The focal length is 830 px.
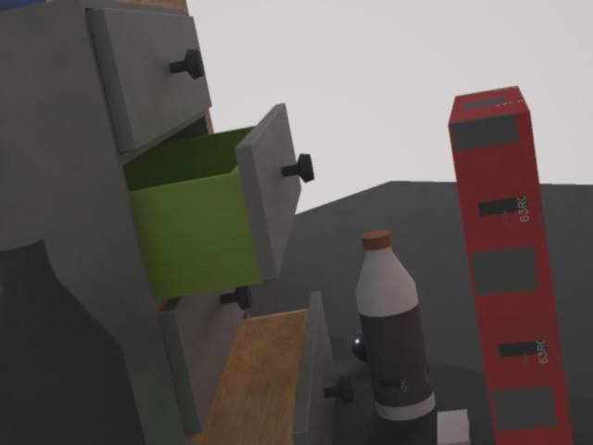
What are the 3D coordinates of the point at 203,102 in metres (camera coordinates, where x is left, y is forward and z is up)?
(0.099, 0.886, 0.128)

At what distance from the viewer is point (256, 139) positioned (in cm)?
62.3

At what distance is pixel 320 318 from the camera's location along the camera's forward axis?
914mm

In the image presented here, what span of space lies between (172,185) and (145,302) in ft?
0.288

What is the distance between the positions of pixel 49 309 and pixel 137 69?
22.6 centimetres

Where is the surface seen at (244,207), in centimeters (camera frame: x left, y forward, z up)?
(3.8, 60.1, 1.1)

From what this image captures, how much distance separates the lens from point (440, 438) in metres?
0.776

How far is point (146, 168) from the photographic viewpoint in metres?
0.946

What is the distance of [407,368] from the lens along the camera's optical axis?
2.775 ft

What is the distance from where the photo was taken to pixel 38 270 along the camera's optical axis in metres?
0.489

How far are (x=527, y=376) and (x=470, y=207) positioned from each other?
0.433 ft

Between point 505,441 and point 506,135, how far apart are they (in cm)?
22.7

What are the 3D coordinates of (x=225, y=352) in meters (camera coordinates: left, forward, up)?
(0.066, 0.778, -0.122)

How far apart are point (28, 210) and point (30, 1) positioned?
0.571ft

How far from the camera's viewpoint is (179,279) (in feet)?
2.021

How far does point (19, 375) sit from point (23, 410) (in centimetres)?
1.9

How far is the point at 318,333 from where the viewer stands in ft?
2.830

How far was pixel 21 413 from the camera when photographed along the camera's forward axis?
1.551ft

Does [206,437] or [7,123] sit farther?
[206,437]

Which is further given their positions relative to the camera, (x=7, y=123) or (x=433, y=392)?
(x=433, y=392)

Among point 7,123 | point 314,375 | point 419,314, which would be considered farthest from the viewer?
point 419,314

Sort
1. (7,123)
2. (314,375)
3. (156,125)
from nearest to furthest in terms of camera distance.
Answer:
(7,123) < (156,125) < (314,375)
